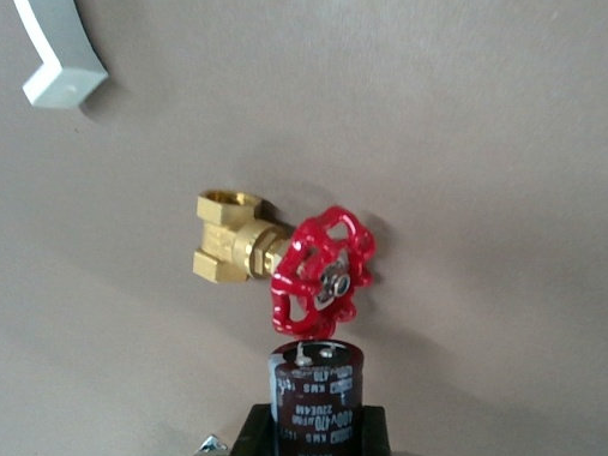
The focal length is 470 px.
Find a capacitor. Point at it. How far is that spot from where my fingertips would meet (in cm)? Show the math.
Where the fingertips would meet: at (316, 448), depth ≈ 16.4 cm
Capacitor: at (315, 375), depth ≈ 13.5 cm
Ahead = object depth − fingertip depth = 13.5 − 16.4 = -2.9 cm
Right of the fingertips ≈ 0.2 cm
Down from the fingertips ≈ -3.3 cm
Total distance = √(ahead² + right² + down²) = √((-2.9)² + 0.2² + (-3.3)²) = 4.4 cm
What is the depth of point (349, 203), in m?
0.188
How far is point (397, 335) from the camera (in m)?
0.199
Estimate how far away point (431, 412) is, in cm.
20.5
